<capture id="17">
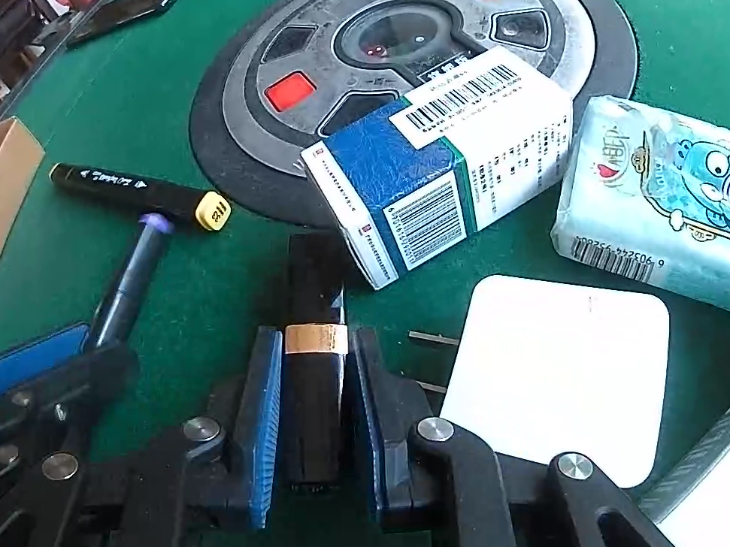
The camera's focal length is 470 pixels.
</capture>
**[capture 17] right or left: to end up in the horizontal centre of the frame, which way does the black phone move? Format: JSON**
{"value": "right"}

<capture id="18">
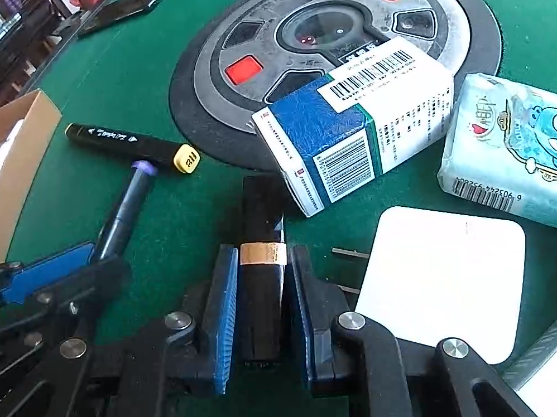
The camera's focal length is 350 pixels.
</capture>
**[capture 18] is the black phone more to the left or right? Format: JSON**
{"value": "left"}

